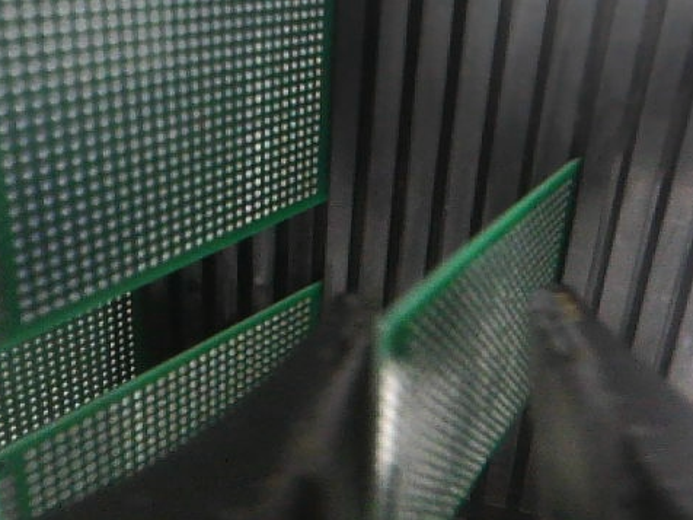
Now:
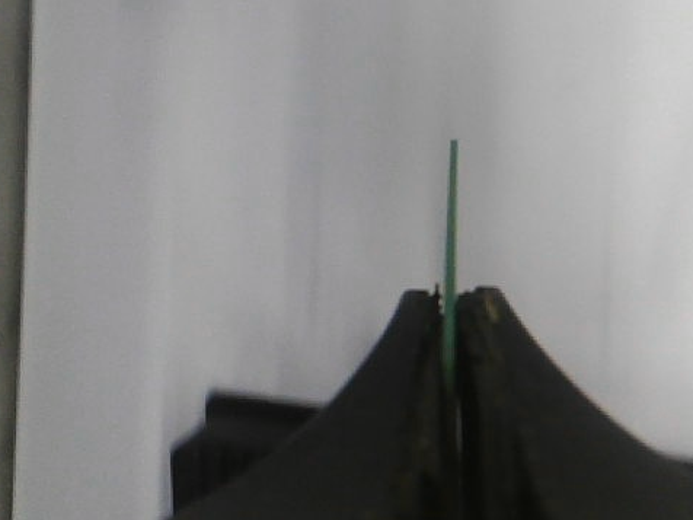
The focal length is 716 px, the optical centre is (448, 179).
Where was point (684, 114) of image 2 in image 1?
out of view
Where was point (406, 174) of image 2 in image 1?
out of view
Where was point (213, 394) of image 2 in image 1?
out of view
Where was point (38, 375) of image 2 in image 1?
out of view
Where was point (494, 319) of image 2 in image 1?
on the gripper
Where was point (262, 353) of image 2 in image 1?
out of view
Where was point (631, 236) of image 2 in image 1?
out of view
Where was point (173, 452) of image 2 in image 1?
out of view
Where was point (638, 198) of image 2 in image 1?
out of view
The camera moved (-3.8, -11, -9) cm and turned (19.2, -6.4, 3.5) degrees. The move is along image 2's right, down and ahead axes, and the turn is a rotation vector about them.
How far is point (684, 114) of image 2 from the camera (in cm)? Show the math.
Match in image 1: out of view, so can't triangulate
Estimated depth ≈ 26.9 cm
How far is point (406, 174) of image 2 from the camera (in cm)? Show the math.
Match in image 1: out of view, so can't triangulate
Estimated depth ≈ 29.5 cm
